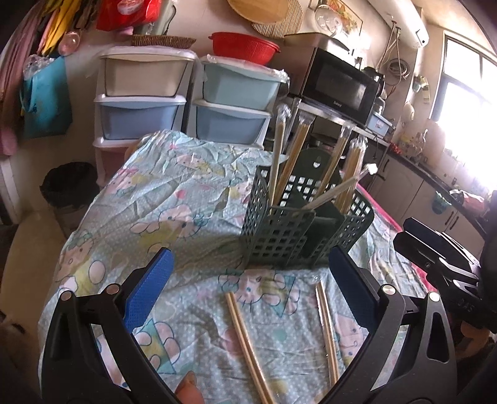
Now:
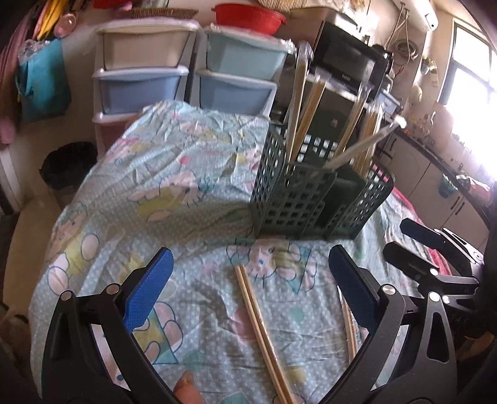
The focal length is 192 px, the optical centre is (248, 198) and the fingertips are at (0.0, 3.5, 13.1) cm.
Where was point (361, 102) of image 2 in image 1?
[343, 140]
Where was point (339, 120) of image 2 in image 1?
[322, 160]
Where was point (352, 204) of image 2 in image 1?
[333, 236]
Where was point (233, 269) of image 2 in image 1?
[223, 295]
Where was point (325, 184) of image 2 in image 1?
[305, 222]
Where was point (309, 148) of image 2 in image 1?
[294, 187]
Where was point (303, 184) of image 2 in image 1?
[285, 223]
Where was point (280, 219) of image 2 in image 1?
[266, 252]
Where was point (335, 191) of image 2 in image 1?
[316, 227]
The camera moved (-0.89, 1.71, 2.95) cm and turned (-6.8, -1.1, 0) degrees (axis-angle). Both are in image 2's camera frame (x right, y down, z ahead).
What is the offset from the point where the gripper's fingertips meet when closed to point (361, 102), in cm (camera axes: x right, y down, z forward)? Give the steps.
Same point in image 1: (343, 140)
Lens distortion: too large to triangulate
Estimated depth ≈ 20.4 cm
Right of the camera ≈ 15.4 cm
Down from the camera ≈ -13.1 cm
Offset = (right, down, depth) - fingertips = (15.4, -13.1, 20.4) - (0.0, 3.5, 13.1) = (15.4, -16.6, 7.3) cm
Between the fingers? no
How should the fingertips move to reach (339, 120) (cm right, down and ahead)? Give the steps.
Same point in image 1: (322, 160)
Lens distortion: too large to triangulate
Estimated depth ≈ 21.8 cm
Right of the camera ≈ 12.1 cm
Down from the camera ≈ -10.2 cm
Offset = (right, down, depth) - fingertips = (12.1, -10.2, 21.8) - (0.0, 3.5, 13.1) = (12.1, -13.7, 8.7) cm
Between the fingers? no
